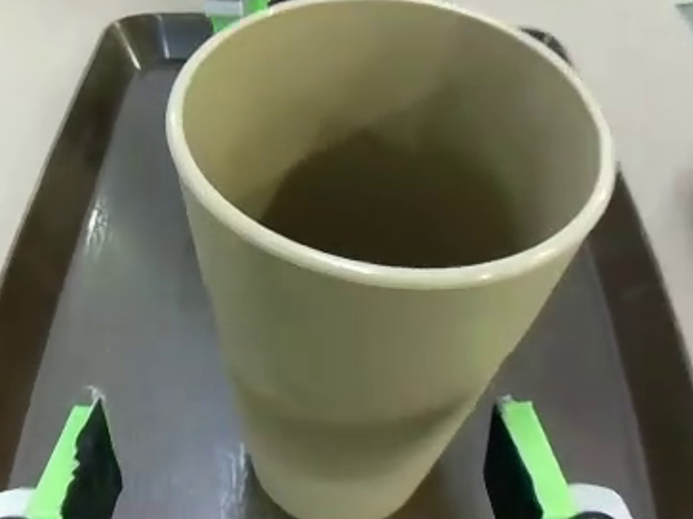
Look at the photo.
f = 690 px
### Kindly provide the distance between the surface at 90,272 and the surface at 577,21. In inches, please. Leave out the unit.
15.3

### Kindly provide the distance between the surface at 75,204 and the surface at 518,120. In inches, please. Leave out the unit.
9.2

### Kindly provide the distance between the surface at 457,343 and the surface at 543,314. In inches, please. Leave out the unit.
7.6

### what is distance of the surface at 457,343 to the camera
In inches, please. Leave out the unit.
4.7

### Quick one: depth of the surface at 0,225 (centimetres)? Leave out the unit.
31.9

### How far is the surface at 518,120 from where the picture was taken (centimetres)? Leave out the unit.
15.9

